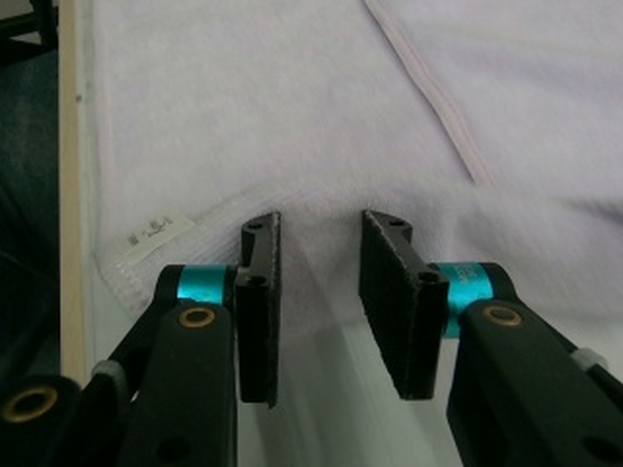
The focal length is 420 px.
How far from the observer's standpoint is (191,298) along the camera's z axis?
0.252 ft

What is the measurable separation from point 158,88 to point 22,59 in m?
0.238

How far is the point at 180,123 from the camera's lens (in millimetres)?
154

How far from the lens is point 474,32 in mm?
170

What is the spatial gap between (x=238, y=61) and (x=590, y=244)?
0.138 m

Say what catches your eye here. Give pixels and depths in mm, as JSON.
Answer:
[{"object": "white label", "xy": [158, 232], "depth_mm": 115}, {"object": "towel", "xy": [548, 117], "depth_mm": 147}]

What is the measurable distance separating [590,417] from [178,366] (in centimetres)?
5.0

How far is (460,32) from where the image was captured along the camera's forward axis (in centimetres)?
17.0

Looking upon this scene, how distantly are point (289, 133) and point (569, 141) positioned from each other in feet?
0.299

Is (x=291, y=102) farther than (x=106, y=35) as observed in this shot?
No

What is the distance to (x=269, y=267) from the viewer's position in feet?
0.257

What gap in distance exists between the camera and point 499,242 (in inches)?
4.33

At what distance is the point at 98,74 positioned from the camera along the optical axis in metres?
0.170

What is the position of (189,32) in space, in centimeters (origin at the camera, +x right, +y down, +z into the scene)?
(-5.3, -8.8, 18.0)

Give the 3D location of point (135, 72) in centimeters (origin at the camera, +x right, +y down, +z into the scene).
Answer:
(-7.3, -6.7, 16.9)

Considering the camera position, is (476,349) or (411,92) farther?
(411,92)

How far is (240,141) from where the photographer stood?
14.9cm

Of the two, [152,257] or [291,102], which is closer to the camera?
[152,257]
